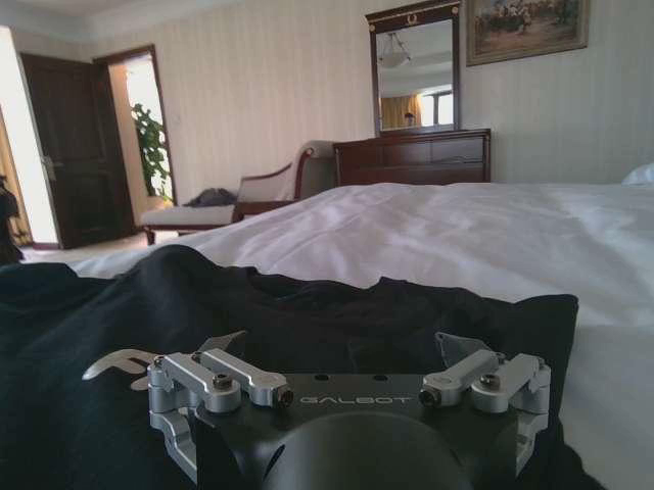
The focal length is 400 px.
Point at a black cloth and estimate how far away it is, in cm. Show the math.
Position in the image: (209, 196)
Edges: (193, 198), (235, 196)
Size in pixels = √((235 - 193)² + (198 - 196)²) = 42 px
True size ≈ 43.1 cm
Distance from the camera = focal length · true size / size in pixels = 400 · 43.1 / 42 = 410.5 cm
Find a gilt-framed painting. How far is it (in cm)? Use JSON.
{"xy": [507, 30], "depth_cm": 297.4}
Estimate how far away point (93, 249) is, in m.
4.249
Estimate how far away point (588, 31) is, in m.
2.798
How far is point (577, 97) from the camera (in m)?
2.904
